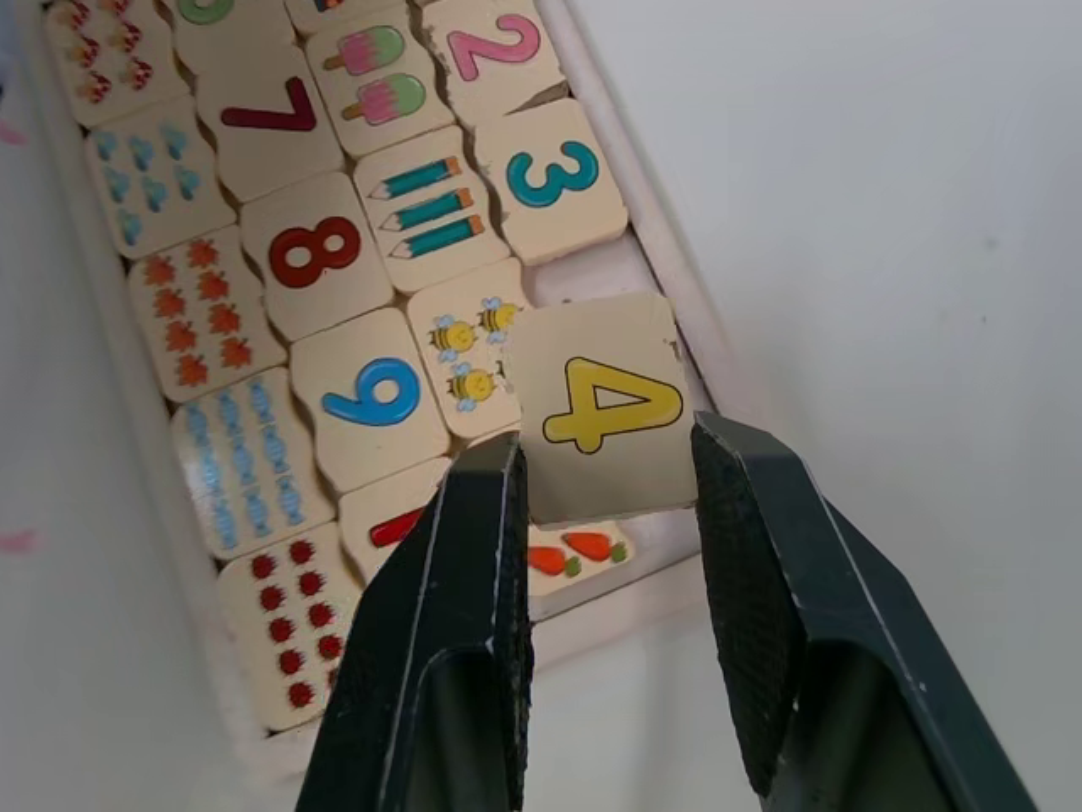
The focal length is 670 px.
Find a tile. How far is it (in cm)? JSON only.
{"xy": [313, 249], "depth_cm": 14.9}
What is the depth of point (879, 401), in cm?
14.4
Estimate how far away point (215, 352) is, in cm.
14.5
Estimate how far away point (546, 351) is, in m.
0.103
